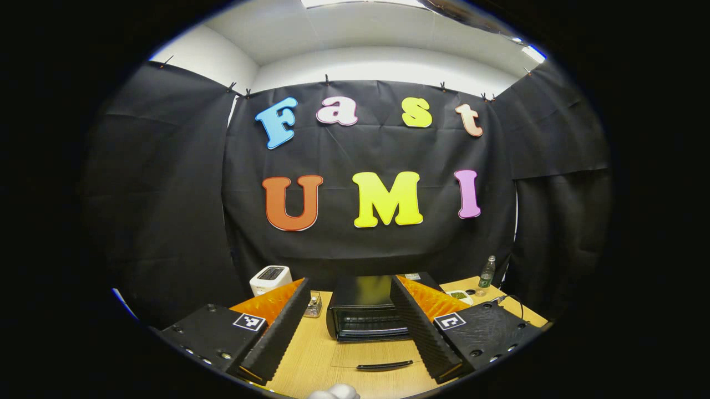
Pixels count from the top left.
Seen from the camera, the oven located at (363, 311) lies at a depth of 34.6 cm.
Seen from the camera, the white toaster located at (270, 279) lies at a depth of 52.7 cm.
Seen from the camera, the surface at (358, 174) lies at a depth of 76.9 cm.
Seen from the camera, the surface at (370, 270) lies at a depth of 74.0 cm.
